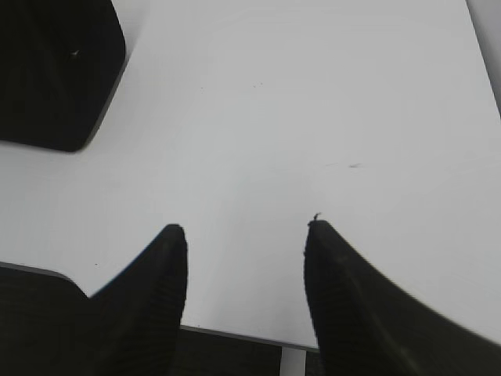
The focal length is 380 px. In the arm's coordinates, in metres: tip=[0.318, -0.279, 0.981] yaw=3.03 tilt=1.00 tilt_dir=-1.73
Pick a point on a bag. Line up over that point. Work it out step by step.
Bag: at (55, 70)
Going straight down, the gripper lands at: (224, 355)
Gap right in the image ≈ -0.143 m
Gap up in the image ≈ 0.196 m
Image right, in the arm's axes = (cos(yaw), sin(yaw)) = (cos(3.03), sin(3.03)) = (-0.994, 0.111)
Image up, in the arm's axes = (-sin(yaw), cos(yaw)) = (-0.111, -0.994)
Move = gap right × image right + gap up × image up = -0.143 × (-0.994, 0.111) + 0.196 × (-0.111, -0.994) = (0.120, -0.211) m
Target = tip + move = (0.318, -0.279) + (0.120, -0.211) = (0.438, -0.490) m
Length of the move = √(0.120² + (-0.211)²) = 0.243 m
Already lined up (within 0.02 m)? 0.243 ≥ 0.02, so no
